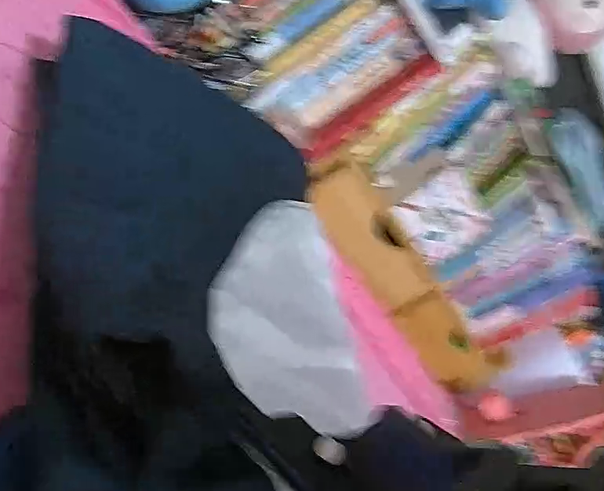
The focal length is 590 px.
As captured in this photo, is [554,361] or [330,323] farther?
[554,361]

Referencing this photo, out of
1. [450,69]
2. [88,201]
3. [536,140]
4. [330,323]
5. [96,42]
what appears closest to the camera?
[88,201]

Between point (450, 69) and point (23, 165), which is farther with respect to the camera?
point (450, 69)

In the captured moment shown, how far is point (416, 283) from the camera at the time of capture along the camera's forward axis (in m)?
0.740

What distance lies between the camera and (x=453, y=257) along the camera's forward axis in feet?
2.544

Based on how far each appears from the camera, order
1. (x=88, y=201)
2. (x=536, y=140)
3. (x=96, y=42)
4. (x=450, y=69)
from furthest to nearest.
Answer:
(x=536, y=140)
(x=450, y=69)
(x=96, y=42)
(x=88, y=201)

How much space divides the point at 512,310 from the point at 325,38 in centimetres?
52.7

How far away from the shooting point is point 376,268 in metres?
0.707

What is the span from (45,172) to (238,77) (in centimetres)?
41.6

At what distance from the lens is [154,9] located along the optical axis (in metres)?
0.458

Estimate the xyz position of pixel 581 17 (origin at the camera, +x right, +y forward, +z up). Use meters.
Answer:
(0.366, 0.650, 0.289)

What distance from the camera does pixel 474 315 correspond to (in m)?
0.871

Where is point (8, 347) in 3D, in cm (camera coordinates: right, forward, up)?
(-8.7, 15.8, -3.0)

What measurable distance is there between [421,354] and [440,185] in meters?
0.260

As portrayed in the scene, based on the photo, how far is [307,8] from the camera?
559 millimetres

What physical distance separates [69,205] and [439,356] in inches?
28.11

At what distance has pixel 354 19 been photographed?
0.576m

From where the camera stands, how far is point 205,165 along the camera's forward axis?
260 millimetres

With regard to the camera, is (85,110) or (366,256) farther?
(366,256)

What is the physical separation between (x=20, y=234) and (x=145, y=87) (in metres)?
0.097

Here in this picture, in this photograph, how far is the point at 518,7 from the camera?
25.58 inches

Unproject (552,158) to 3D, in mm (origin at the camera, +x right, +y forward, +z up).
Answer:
(363, 786, 125)

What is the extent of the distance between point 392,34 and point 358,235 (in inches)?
9.01
